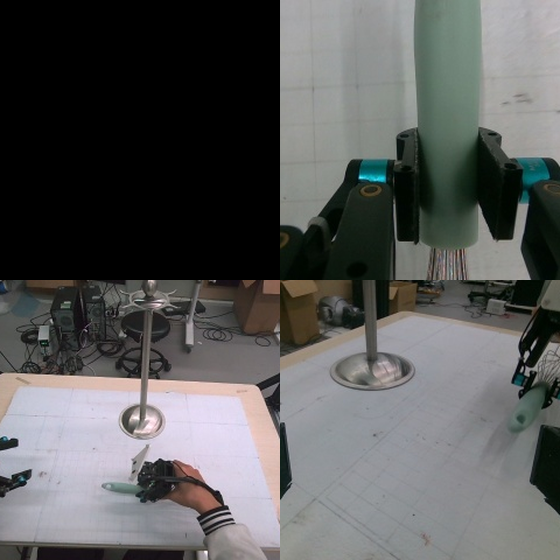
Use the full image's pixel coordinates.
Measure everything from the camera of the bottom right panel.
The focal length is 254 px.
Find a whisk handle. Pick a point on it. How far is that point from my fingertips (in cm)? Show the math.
Where the fingertips would meet: pixel (406, 436), depth ≈ 11.4 cm
Whisk handle: pixel (527, 405), depth ≈ 27.1 cm
Forward = object depth − fingertip depth = 27.1 − 11.4 = 15.7 cm
Right of the fingertips ≈ 14.4 cm
Down from the fingertips ≈ -2.3 cm
Total distance = √(forward² + right² + down²) = √(15.7² + 14.4² + (-2.3)²) = 21.4 cm
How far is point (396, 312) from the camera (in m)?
2.303
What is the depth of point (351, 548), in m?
0.202
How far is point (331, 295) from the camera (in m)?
2.413
